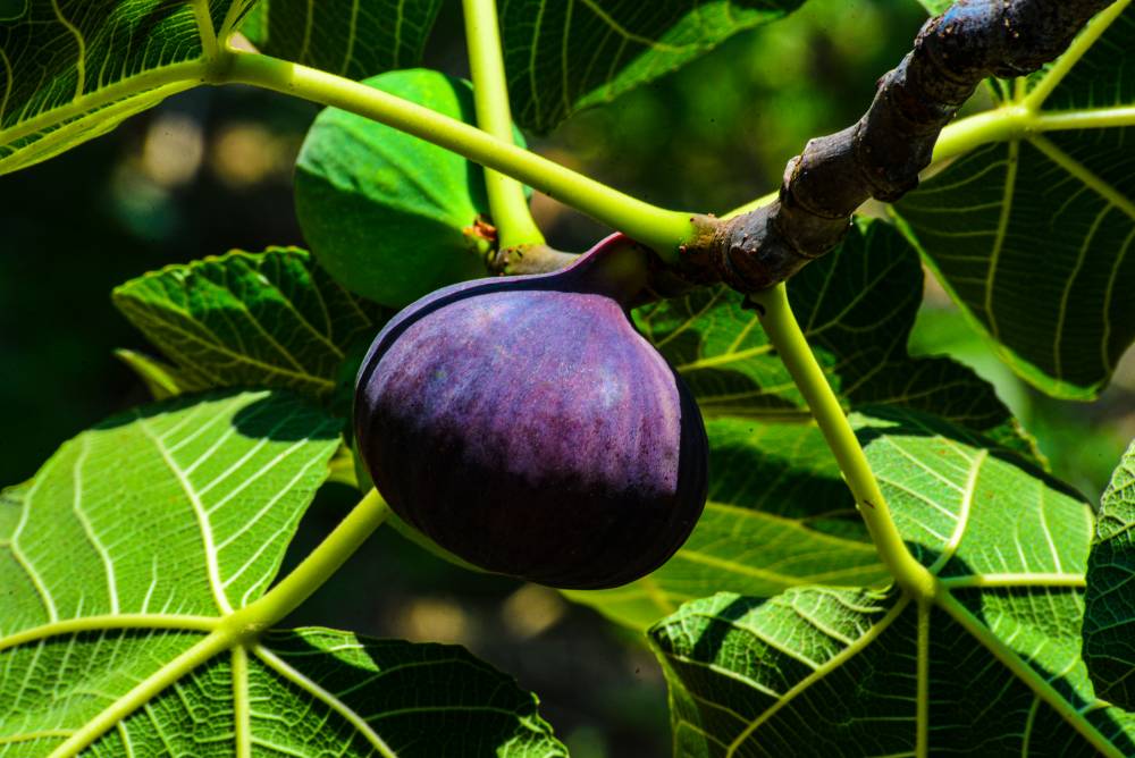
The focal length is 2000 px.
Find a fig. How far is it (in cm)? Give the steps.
Pixel: (535, 426)
Opposite edges: (381, 334), (695, 518)
Apparent size = sqrt((695 - 381)^2 + (518 - 334)^2) = 364 px
True size ≈ 4.8 cm
Distance from the camera = focal length * true size / apparent size = 2000 * 4.8 / 364 = 26.4 cm
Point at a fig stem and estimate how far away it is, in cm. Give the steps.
Pixel: (472, 149)
Opposite edges: (230, 53), (694, 237)
Apparent size = sqrt((694 - 230)^2 + (237 - 53)^2) = 499 px
True size ≈ 6.9 cm
Distance from the camera = focal length * true size / apparent size = 2000 * 6.9 / 499 = 27.7 cm
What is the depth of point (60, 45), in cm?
27.7
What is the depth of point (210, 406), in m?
0.38
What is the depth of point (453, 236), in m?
0.33
